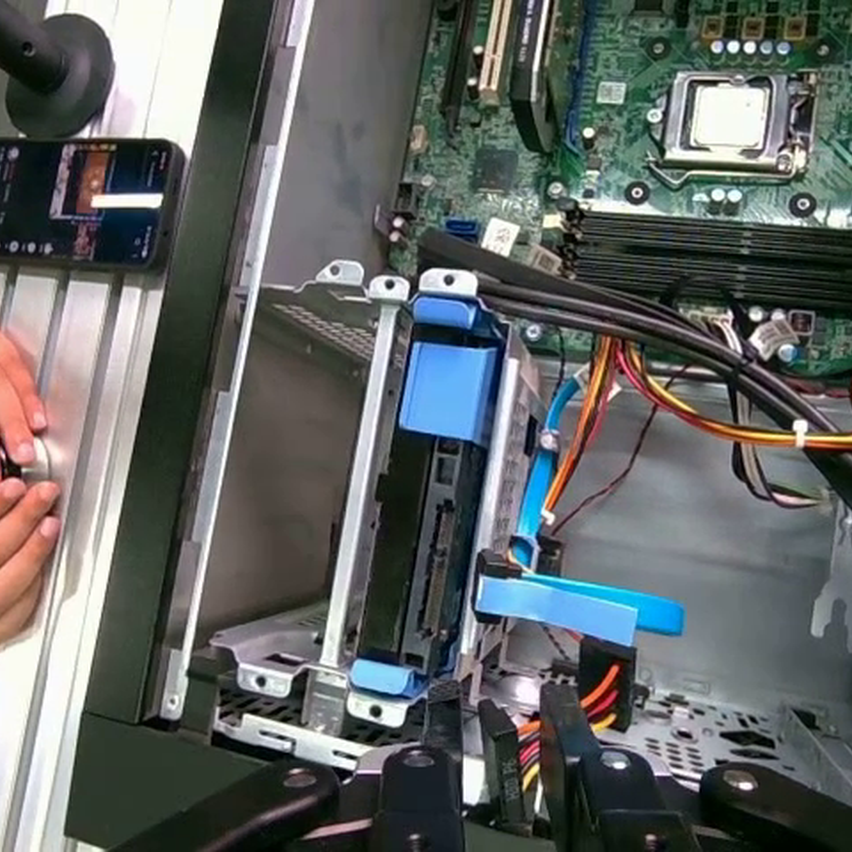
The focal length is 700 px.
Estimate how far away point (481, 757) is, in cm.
17.5
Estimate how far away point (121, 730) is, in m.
0.20
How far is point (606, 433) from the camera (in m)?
0.35
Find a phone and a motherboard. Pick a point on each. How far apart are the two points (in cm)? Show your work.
Phone: at (52, 203), depth ≈ 42.3 cm
Motherboard: at (698, 155), depth ≈ 33.0 cm
Offset in the image plane ≈ 36.1 cm
Depth offset = 42.3 - 33.0 = 9.3 cm
Total distance = √(offset in the image plane² + depth offset²) = √(36.1² + 9.3²) = 37.3 cm
